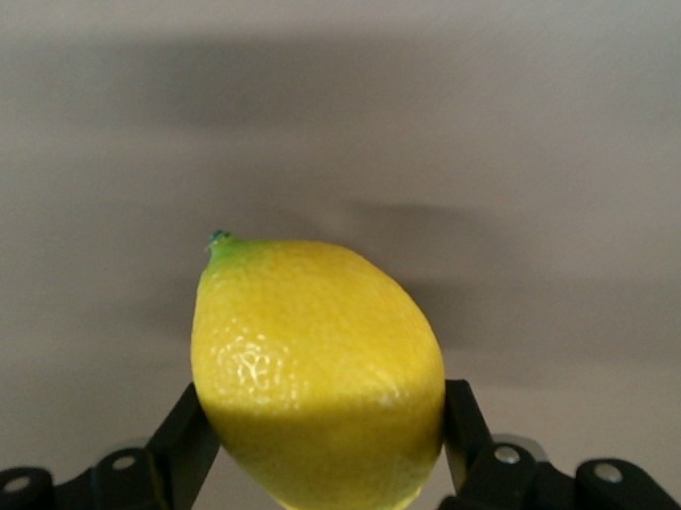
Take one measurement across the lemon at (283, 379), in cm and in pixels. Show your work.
Actual size ≈ 6.8 cm
Opposite edges: (193, 370), (443, 396)
Size in pixels = √((443 − 193)² + (396 − 370)²) = 251 px
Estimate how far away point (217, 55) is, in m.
0.171
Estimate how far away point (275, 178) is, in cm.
18.5
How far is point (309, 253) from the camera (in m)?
0.147
